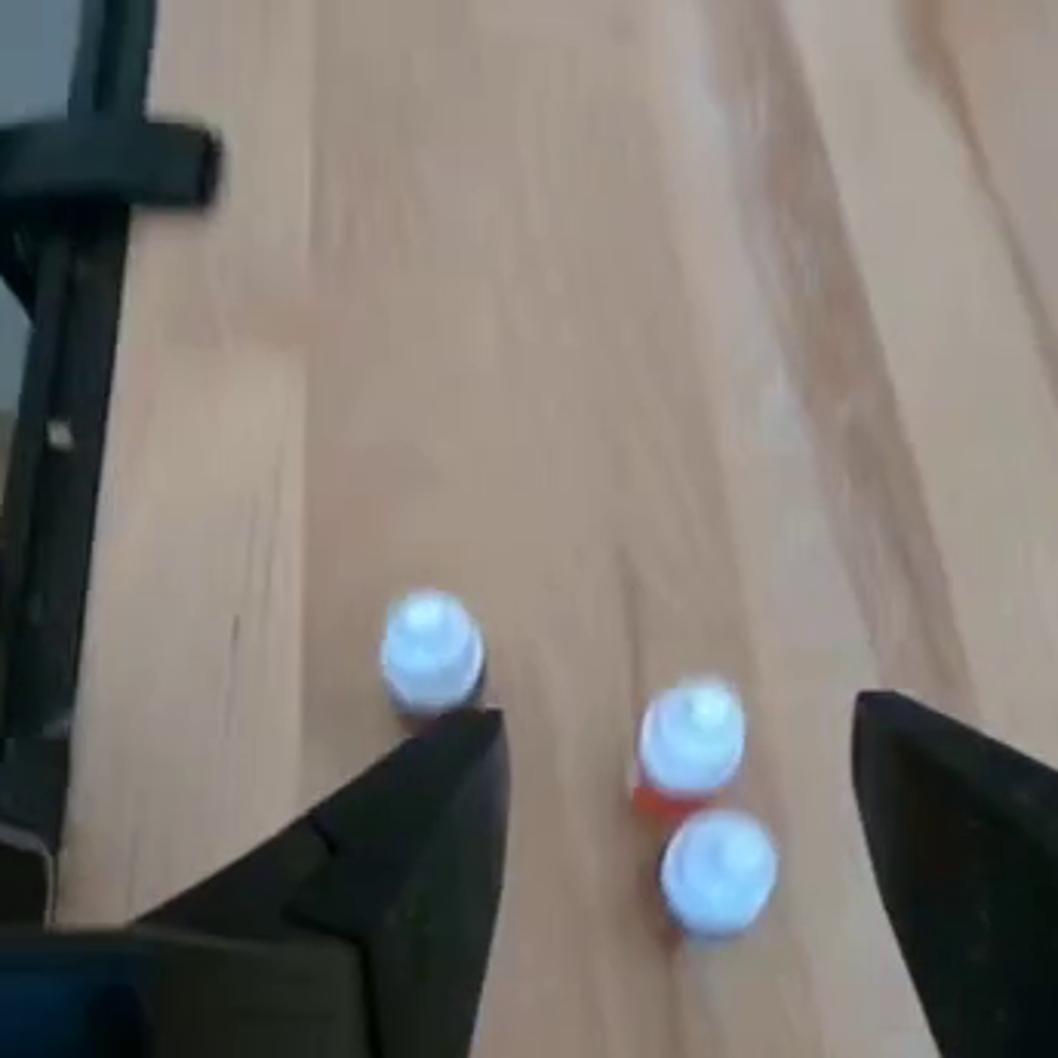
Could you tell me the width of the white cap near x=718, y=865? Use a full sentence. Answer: The estimated width of the white cap near x=718, y=865 is 0.018m.
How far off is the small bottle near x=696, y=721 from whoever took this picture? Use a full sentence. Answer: The range from the camera to the small bottle near x=696, y=721 is 0.160m.
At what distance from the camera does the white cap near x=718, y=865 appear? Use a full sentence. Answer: The white cap near x=718, y=865 is at a depth of 0.158m.
